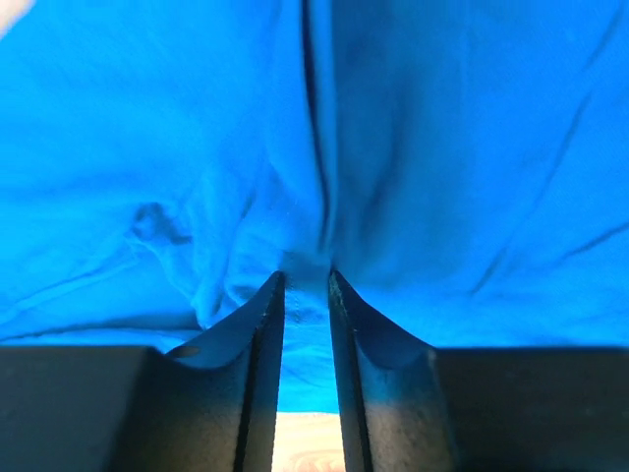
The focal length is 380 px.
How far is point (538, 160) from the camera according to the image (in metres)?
0.100

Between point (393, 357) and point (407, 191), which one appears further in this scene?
point (407, 191)

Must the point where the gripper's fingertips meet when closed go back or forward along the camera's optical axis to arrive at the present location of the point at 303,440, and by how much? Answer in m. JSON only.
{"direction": "forward", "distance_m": 0.095}

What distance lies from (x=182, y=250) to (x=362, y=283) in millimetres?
79

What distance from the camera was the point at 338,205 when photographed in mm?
131

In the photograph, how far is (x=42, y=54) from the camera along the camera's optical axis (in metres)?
0.141

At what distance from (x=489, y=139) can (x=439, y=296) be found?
0.060m

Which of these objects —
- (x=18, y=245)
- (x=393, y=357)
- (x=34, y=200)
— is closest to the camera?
(x=393, y=357)

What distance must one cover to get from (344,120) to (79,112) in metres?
0.110

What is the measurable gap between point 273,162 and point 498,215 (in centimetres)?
7.4

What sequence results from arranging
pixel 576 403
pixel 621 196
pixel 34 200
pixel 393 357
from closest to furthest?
pixel 576 403
pixel 393 357
pixel 621 196
pixel 34 200

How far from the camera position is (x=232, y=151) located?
0.445 ft

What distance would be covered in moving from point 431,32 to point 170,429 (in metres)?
0.099

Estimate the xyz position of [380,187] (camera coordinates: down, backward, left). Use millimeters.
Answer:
(-15, -123, -23)

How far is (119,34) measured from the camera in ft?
0.405

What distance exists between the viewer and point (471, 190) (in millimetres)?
112

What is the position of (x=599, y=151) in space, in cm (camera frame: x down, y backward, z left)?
(-2.1, -9.4, -7.2)

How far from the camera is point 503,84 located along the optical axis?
93 mm

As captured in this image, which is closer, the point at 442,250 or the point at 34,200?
the point at 442,250

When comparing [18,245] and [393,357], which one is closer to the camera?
[393,357]

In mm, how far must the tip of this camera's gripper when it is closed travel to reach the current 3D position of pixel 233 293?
39

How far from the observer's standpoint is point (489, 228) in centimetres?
11.6

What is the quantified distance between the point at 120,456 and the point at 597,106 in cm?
11.3

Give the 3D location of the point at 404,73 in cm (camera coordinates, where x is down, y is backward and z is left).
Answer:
(-4.3, -10.1, -2.5)

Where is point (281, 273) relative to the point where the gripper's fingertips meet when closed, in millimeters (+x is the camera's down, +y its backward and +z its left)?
(-5, -1, 10)

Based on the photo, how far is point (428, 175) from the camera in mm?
114

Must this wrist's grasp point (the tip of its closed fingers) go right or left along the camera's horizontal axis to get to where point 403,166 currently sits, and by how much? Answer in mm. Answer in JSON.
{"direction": "right", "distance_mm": 29}
